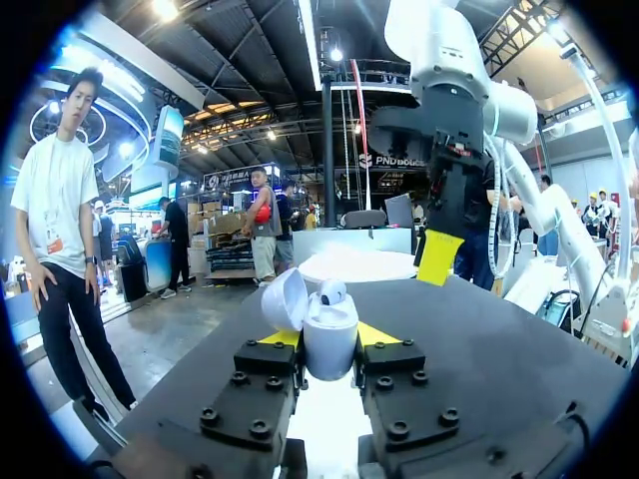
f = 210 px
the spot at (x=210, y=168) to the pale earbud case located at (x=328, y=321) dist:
6.8 m
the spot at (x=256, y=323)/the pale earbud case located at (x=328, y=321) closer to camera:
the pale earbud case located at (x=328, y=321)
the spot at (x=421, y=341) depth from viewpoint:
0.3 m
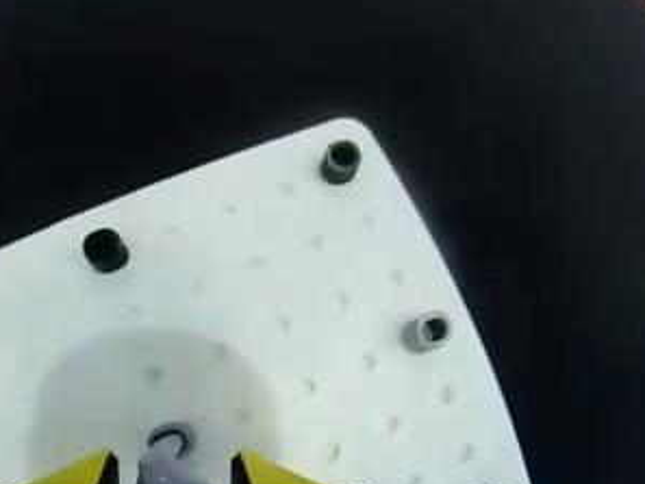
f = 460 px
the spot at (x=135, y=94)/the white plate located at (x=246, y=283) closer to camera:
the white plate located at (x=246, y=283)
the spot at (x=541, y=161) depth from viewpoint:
0.2 m
